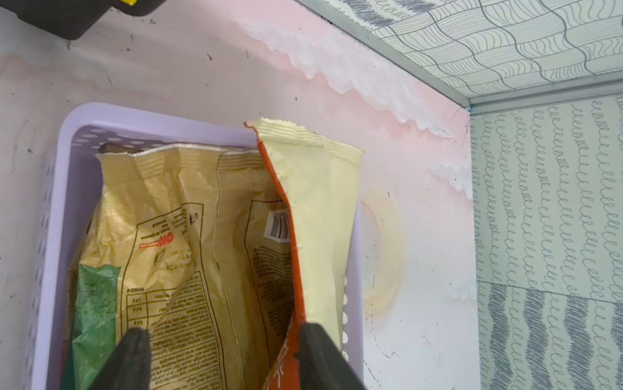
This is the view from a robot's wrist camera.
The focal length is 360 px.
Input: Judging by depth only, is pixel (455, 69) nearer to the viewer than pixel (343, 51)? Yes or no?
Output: No.
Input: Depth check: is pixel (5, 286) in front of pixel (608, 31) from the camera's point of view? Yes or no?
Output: Yes.
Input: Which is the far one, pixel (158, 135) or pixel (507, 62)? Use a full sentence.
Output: In this photo, of pixel (158, 135) and pixel (507, 62), the more distant one is pixel (507, 62).
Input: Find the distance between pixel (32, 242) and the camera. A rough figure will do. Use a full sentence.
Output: Looking through the camera, pixel (32, 242) is about 21 centimeters away.
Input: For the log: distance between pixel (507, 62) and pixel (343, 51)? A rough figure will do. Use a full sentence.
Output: The segment joining pixel (507, 62) and pixel (343, 51) has a length of 35 centimeters.
